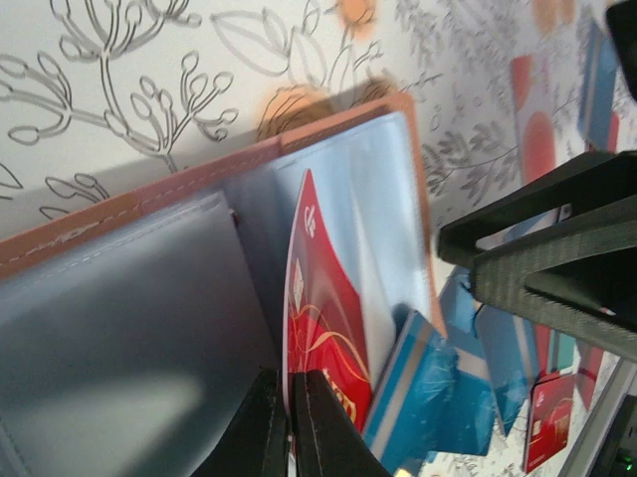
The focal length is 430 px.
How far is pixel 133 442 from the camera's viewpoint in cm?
8.9

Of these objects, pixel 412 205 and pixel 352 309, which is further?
pixel 412 205

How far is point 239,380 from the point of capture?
0.108 metres

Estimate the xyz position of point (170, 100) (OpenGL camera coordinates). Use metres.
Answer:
(-0.034, 0.032, -0.097)

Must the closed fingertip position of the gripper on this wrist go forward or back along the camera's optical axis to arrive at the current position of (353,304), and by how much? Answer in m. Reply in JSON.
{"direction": "forward", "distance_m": 0.038}

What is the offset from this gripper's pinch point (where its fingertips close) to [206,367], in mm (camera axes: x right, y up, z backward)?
(-21, 3, -6)

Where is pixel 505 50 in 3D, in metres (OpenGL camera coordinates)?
(0.093, 0.095, -0.223)

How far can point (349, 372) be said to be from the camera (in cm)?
12.8

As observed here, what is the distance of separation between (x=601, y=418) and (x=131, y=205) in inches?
17.65

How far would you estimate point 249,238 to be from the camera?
0.107 meters

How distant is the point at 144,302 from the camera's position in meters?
0.089

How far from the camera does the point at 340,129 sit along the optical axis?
0.452 feet

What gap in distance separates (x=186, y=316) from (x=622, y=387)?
1.606 feet

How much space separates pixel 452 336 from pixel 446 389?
25 mm

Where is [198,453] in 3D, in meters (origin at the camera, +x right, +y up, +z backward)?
(-0.029, -0.051, -0.100)

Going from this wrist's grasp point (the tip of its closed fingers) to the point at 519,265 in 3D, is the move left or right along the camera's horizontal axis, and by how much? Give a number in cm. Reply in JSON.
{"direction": "right", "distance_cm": 7.0}

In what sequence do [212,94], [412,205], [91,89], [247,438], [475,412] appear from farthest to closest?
1. [475,412]
2. [412,205]
3. [212,94]
4. [91,89]
5. [247,438]

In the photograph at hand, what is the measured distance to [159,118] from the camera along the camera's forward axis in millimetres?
96

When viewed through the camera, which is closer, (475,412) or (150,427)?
(150,427)

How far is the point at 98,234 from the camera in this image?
0.085m

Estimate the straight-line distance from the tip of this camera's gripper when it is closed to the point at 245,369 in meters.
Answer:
0.019

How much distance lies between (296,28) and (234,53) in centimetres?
2.5

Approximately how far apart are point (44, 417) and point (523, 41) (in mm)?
267

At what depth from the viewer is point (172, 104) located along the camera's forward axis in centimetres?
9.8

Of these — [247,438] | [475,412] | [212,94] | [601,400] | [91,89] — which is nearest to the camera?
[247,438]

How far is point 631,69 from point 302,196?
147 millimetres

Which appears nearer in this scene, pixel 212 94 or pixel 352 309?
pixel 212 94
